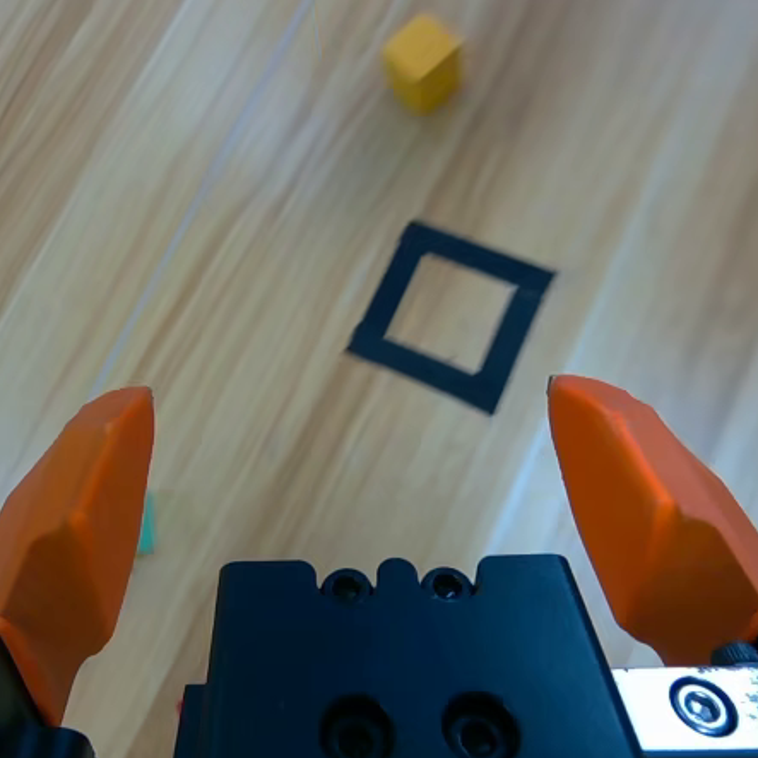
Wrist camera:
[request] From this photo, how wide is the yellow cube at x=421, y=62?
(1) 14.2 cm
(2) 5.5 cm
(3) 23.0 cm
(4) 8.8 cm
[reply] 2
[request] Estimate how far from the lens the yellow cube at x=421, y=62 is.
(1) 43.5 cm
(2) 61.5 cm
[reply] 1
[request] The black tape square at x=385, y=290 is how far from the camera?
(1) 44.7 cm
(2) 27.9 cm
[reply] 1
